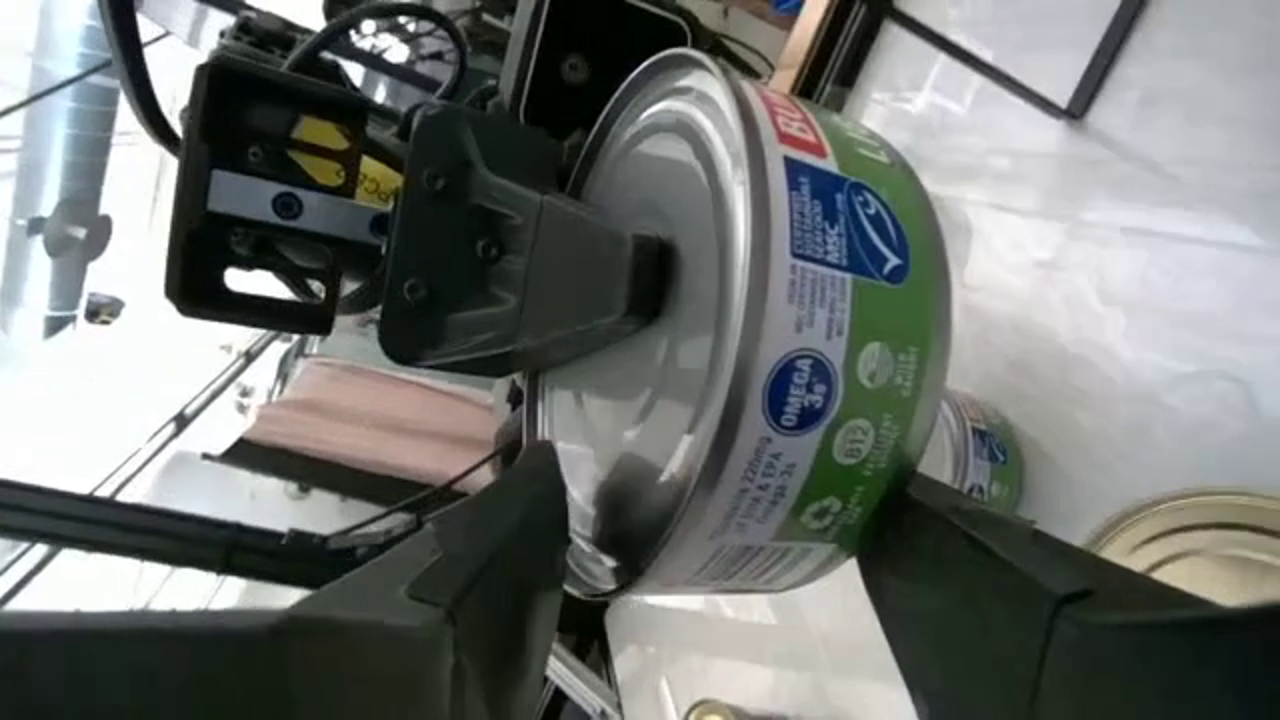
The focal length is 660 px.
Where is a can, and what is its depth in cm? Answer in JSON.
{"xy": [735, 427], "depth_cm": 7.8}
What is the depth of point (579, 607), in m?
0.63
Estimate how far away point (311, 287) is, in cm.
16.0
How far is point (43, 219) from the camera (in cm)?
236.7
